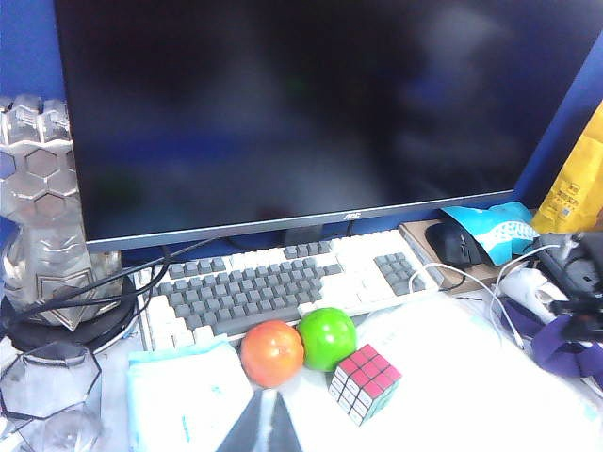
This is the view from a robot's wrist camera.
Operator: How far is the orange fruit at (270, 346) away from the smaller green apple at (327, 331)? No need to be exact. Tell me briefly.
Robot: Straight line: 7 cm.
Operator: Let me know the depth of the orange fruit. No need to be exact. Tell me briefly.
Robot: Around 49 cm.
Operator: the smaller green apple, width
No need to be exact. Tell me briefly.
Robot: 7 cm or so.
Operator: how wide would u say the orange fruit is
No need to be exact. Tell me briefly.
Robot: About 7 cm, judging by the image.
Operator: which is deeper the smaller green apple or the monitor
Tell me briefly.
Robot: That's the smaller green apple.
Operator: distance camera the keyboard
No need to be exact. Tell me briefly.
Robot: Estimated at 56 cm.
